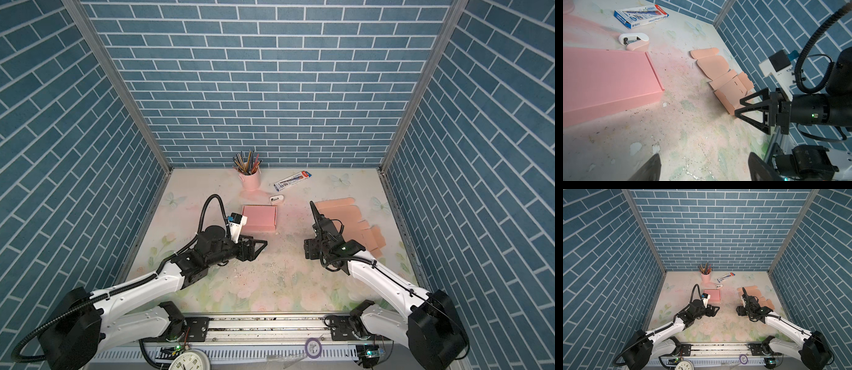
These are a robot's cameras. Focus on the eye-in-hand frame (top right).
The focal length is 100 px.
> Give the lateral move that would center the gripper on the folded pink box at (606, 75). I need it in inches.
left 6.4
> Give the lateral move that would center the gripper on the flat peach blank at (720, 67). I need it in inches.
right 3.5
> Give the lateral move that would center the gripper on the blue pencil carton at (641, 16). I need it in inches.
left 7.5
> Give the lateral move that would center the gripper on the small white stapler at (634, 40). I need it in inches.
left 6.9
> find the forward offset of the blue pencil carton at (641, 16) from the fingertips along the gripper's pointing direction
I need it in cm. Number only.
33.8
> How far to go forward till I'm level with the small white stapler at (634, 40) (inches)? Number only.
9.3
